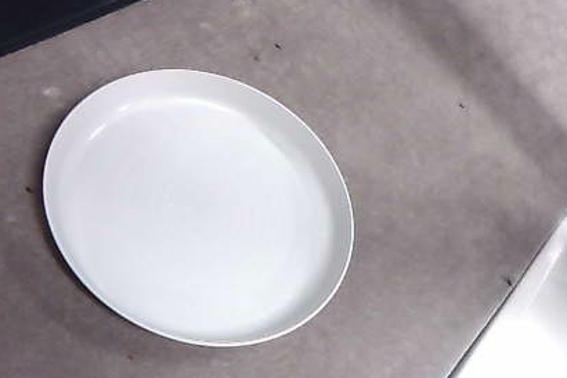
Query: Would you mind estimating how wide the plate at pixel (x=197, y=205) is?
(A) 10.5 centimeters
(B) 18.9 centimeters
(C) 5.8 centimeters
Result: (B)
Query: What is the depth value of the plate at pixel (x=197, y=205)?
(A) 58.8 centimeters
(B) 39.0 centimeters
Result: (B)
